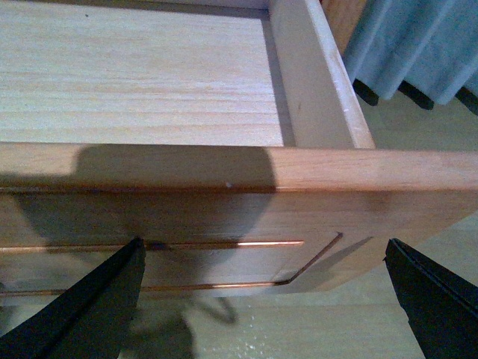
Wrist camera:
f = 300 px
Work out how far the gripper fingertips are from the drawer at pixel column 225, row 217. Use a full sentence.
The drawer at pixel column 225, row 217 lies roughly 2.1 cm from the fingertips.
